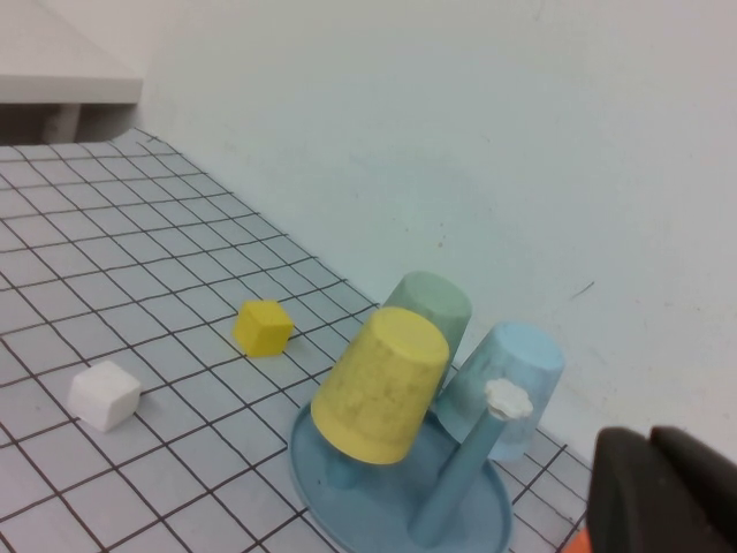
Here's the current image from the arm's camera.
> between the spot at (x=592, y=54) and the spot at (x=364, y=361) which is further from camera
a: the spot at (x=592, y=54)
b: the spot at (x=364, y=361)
a
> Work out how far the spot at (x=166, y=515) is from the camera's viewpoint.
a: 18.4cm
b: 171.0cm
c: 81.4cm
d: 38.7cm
d
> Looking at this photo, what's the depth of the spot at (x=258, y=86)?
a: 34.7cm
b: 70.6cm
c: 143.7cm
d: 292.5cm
b
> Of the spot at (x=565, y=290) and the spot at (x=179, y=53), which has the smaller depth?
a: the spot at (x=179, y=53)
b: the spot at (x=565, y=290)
b
